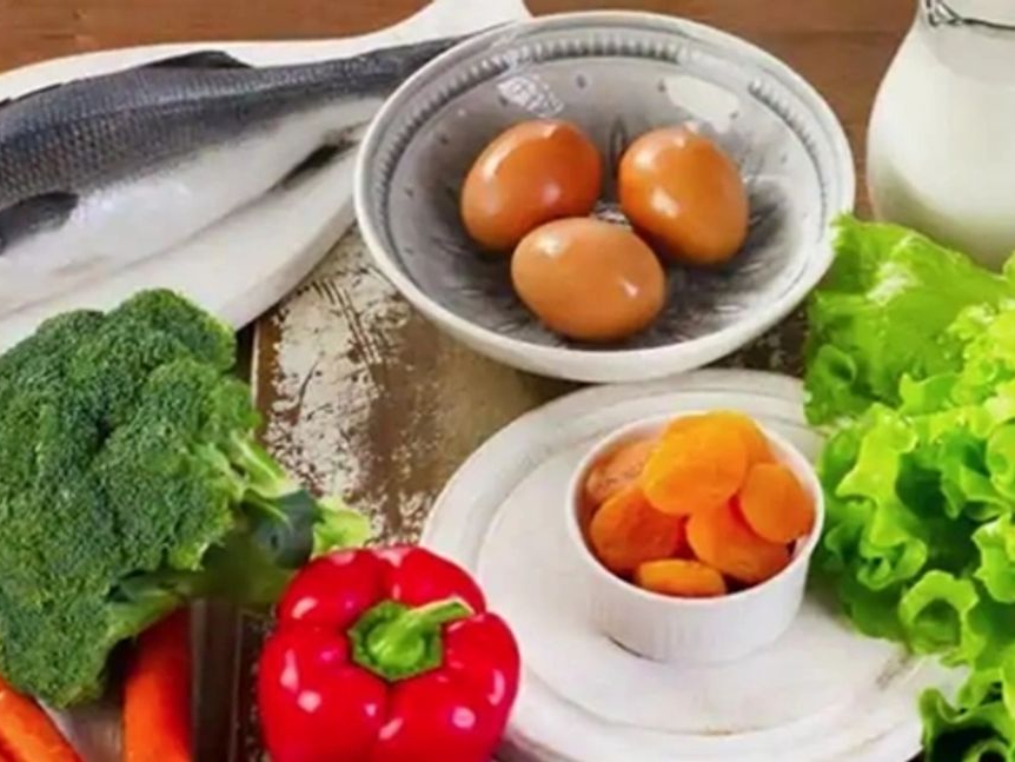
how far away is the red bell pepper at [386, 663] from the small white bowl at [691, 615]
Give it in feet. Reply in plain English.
The segment joining the small white bowl at [691, 615] and the red bell pepper at [386, 663] has a length of 0.3 feet.
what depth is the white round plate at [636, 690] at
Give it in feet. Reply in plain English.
The white round plate at [636, 690] lies at roughly 4.1 feet from the camera.
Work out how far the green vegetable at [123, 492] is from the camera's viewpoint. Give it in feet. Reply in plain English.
The distance from the camera to the green vegetable at [123, 492] is 4.0 feet.
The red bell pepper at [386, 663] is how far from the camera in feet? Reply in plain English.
In camera coordinates, the red bell pepper at [386, 663] has a depth of 3.9 feet.
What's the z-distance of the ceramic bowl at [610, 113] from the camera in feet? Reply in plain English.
The ceramic bowl at [610, 113] appears at a camera distance of 4.7 feet.
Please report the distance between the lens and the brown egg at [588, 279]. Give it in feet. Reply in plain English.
The picture puts the brown egg at [588, 279] at a depth of 4.3 feet.
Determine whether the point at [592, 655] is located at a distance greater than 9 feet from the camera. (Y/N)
N.
